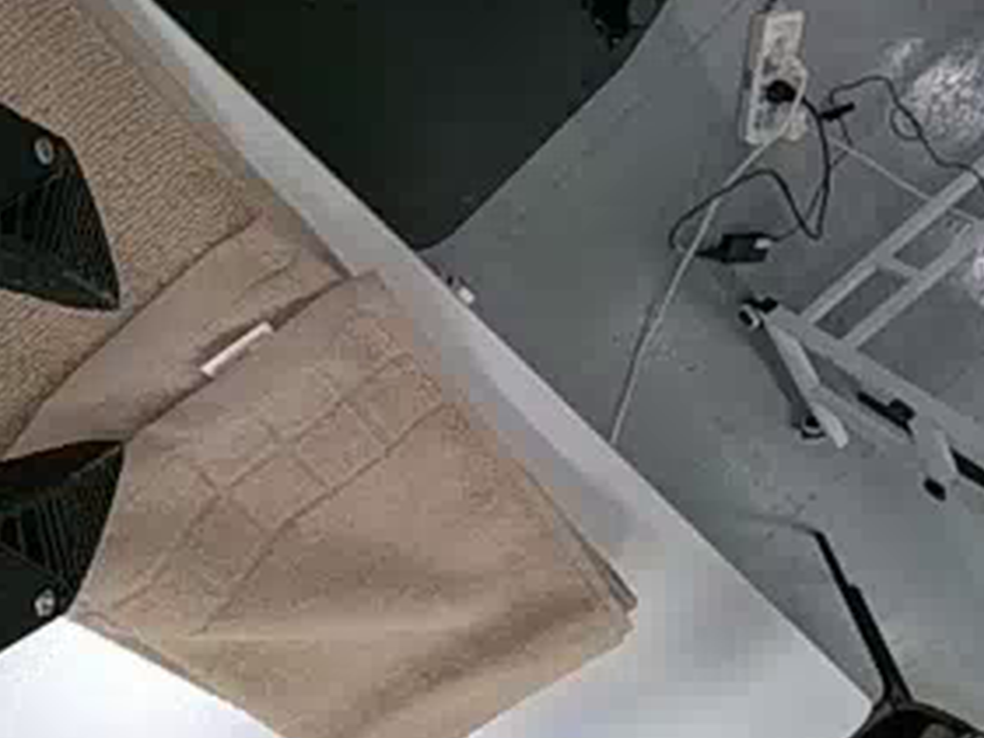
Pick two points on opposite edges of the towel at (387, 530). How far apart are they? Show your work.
Actual size ≈ 17.4 cm
Opposite edges: (196, 684), (499, 441)
Size in the image = √((499 - 196)² + (684 - 441)²) = 388 px
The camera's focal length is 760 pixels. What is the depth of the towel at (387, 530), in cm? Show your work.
Depth = focal length × actual size / size in the image = 760 × 17.4 / 388 = 34.1 cm
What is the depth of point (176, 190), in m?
0.24
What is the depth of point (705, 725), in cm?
55.1
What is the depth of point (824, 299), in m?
1.39
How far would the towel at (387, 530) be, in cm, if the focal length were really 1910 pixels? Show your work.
Depth = focal length × actual size / size in the image = 1910 × 17.4 / 388 = 85.7 cm
